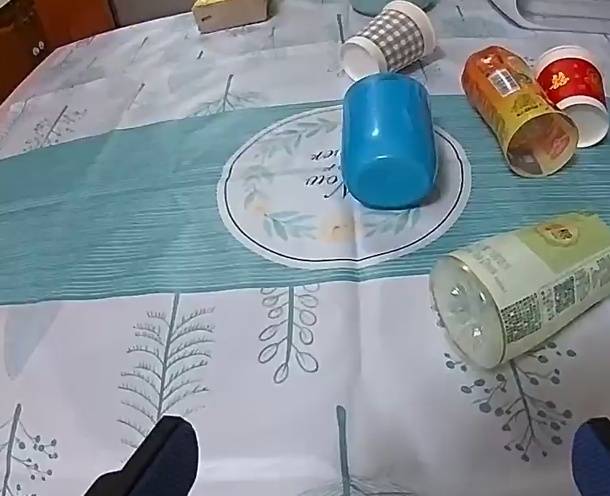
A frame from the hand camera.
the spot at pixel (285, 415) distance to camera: 262 millimetres
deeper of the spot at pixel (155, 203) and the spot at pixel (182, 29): the spot at pixel (182, 29)
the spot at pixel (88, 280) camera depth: 358 millimetres
